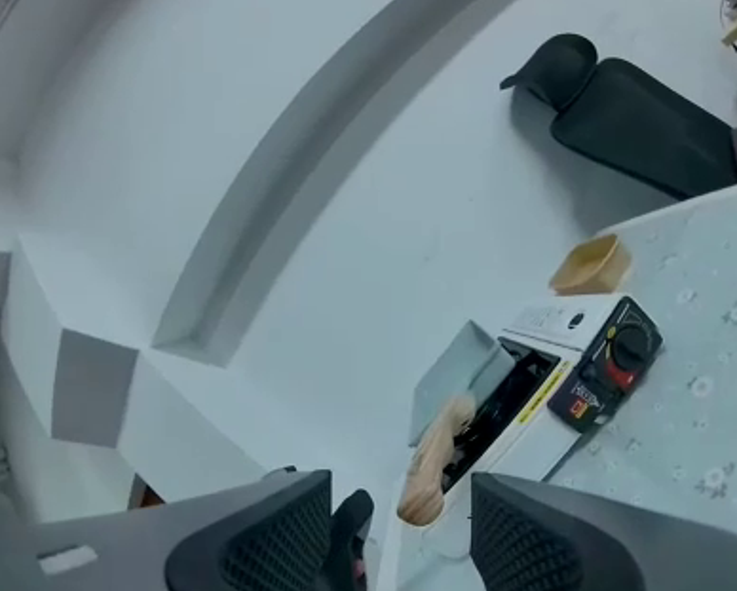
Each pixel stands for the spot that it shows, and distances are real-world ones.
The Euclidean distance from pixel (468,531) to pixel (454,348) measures 10.9 in.
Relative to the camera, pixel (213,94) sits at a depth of 24.6 in.
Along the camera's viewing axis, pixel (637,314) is 8.1 in out.
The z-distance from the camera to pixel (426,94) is 26.7 in.
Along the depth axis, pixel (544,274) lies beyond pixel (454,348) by 6.6 in.
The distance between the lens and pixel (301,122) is 25.8 in.
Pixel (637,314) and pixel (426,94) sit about 28.7 in from each other.
